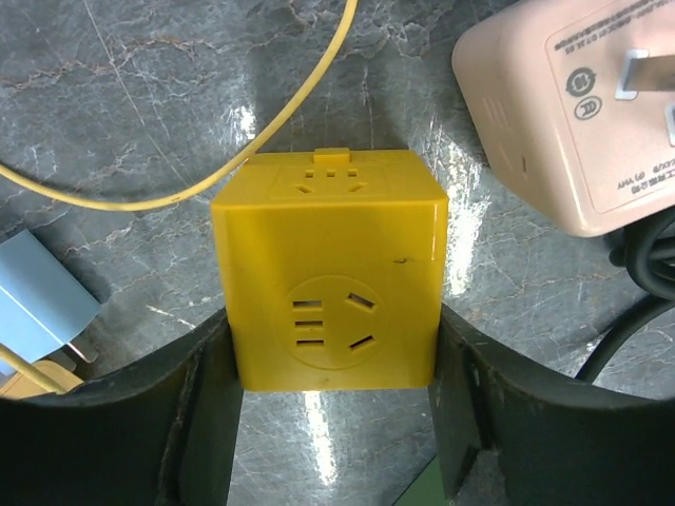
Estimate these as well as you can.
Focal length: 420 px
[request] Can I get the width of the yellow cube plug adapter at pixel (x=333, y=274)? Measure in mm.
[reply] Roughly 57 mm.
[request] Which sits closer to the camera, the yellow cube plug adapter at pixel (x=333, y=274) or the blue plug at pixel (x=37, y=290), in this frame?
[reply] The yellow cube plug adapter.
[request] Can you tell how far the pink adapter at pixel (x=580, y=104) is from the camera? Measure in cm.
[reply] Roughly 8.7 cm.
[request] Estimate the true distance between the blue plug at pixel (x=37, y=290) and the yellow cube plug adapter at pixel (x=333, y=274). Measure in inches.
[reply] Roughly 4.7 in.
